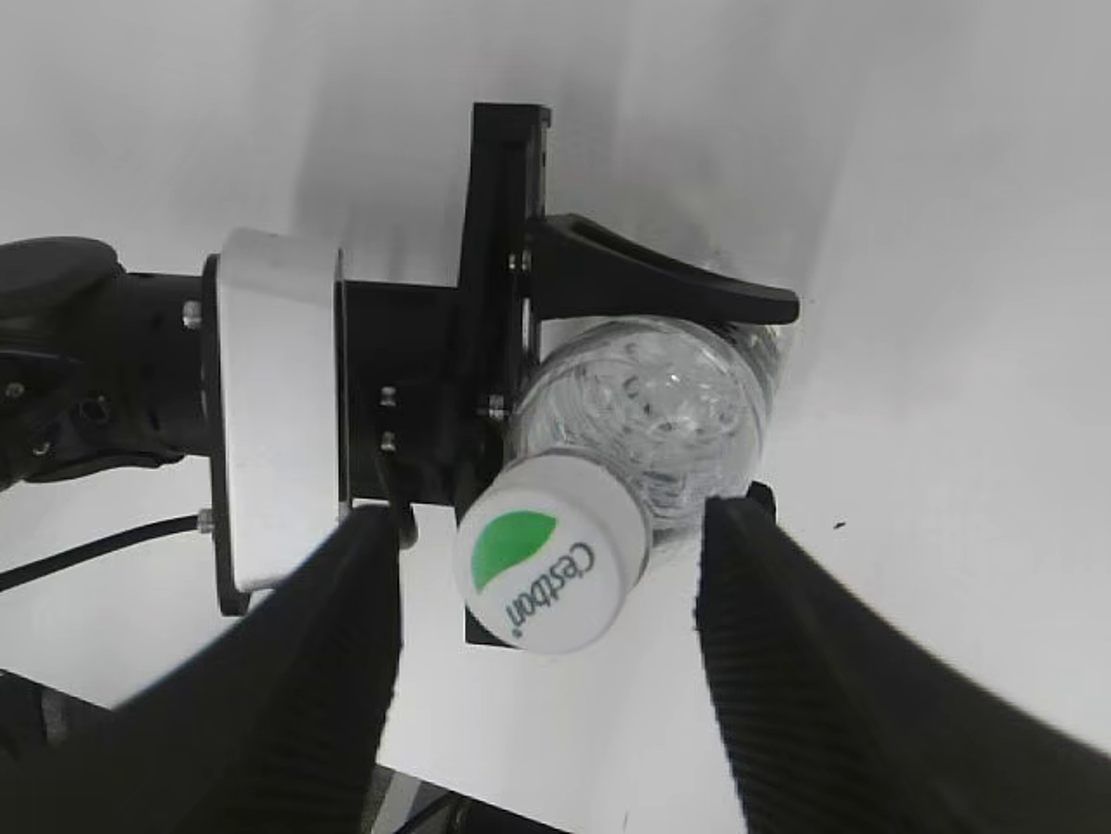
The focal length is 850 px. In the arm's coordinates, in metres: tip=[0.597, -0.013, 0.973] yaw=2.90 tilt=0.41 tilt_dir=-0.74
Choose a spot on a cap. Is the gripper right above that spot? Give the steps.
Cap: at (551, 551)
Where the gripper would land: (589, 518)
Error right in the picture ≈ -0.006 m
Error up in the picture ≈ -0.007 m
Picture right, in the arm's axes = (cos(yaw), sin(yaw)) = (cos(2.90), sin(2.90)) = (-0.971, 0.239)
Picture up, in the arm's axes = (-sin(yaw), cos(yaw)) = (-0.239, -0.971)
Move = error right · picture right + error up · picture up = -0.006 · (-0.971, 0.239) + (-0.007) · (-0.239, -0.971) = (0.007, 0.005) m
Goal = tip + move = (0.597, -0.013) + (0.007, 0.005) = (0.604, -0.008) m
Distance to move = √(0.007² + 0.005²) = 0.009 m
Lined up (within 0.02 m)? 0.009 < 0.02, so yes
